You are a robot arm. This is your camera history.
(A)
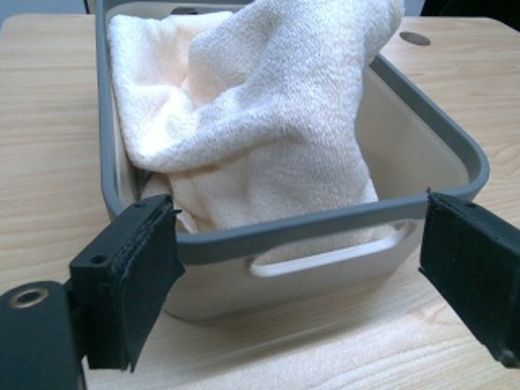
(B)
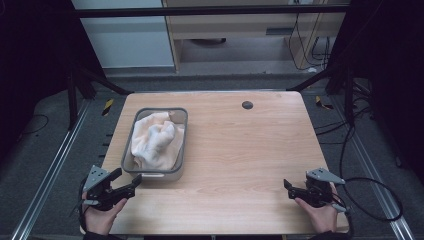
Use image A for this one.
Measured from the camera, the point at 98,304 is 7 cm away.
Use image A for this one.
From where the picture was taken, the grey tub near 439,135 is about 22 cm away.
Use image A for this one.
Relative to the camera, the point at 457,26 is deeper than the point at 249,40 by 40 cm.
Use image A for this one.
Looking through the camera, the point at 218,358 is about 19 cm away.
